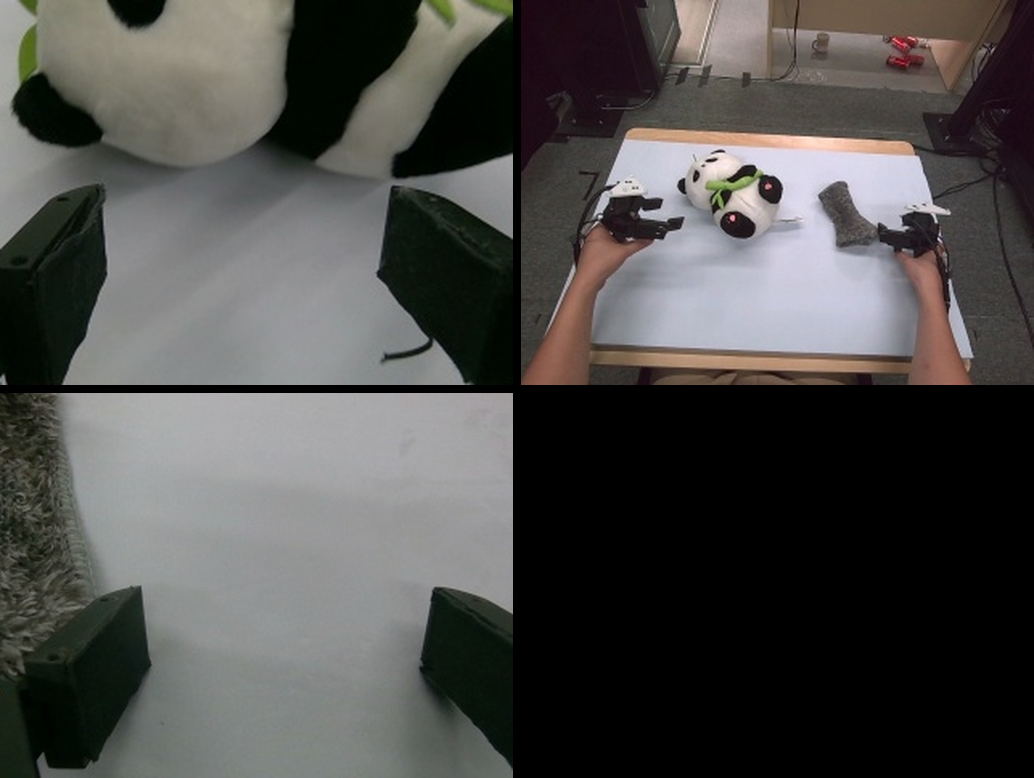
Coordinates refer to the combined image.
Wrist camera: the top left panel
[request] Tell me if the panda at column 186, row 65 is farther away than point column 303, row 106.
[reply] Nope.
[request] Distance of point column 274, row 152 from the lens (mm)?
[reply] 238 mm.
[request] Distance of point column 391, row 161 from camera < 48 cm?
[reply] Yep.
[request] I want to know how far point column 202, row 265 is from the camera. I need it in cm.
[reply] 19.2 cm.
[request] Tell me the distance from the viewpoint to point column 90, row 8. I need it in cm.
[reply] 14.8 cm.
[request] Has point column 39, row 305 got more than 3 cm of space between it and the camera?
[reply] Yep.
